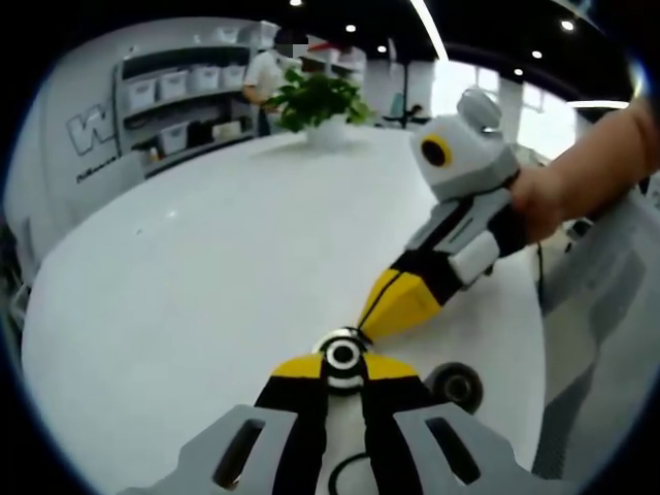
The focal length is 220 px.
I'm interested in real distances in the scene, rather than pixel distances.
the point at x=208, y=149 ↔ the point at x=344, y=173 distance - 2334 mm
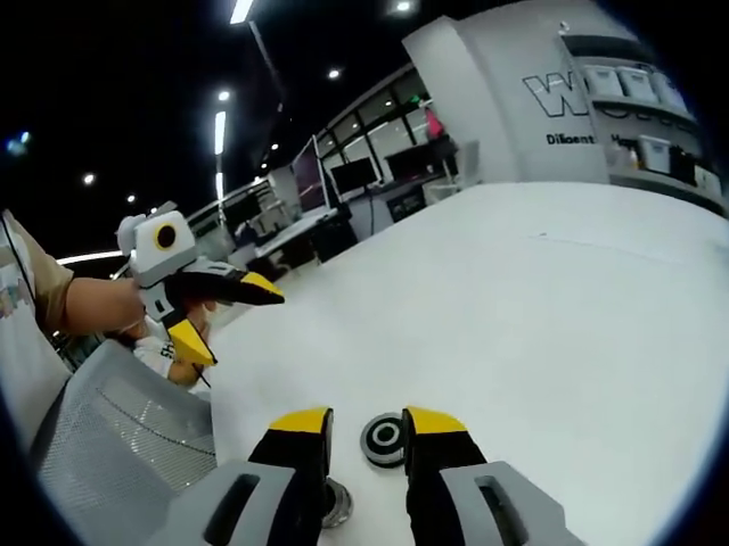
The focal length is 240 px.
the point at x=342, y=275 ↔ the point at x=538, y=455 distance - 469 mm
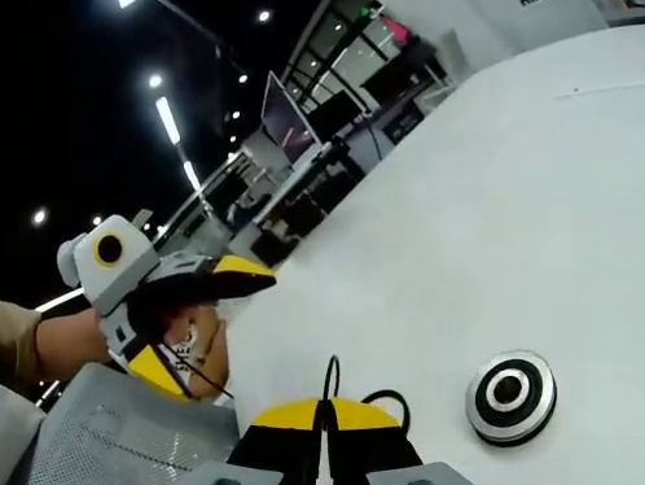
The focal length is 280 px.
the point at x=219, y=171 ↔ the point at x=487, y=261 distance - 4746 mm
